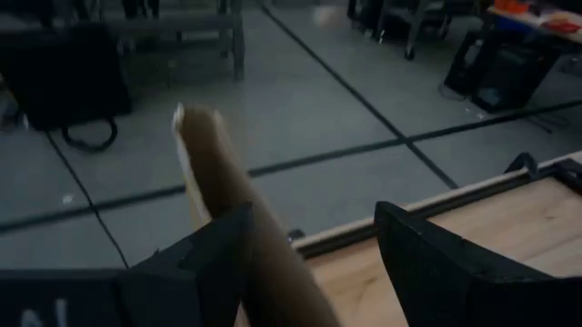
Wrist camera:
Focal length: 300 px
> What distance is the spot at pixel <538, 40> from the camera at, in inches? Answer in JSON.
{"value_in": 93.1}
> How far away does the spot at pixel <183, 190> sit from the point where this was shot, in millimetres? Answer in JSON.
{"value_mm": 1661}
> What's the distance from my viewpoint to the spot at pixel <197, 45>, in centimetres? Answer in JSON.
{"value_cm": 289.7}
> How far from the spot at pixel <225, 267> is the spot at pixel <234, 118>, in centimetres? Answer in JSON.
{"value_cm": 221.7}
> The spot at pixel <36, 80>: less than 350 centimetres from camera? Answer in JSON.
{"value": true}
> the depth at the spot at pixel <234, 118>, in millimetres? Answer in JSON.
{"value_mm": 2216}
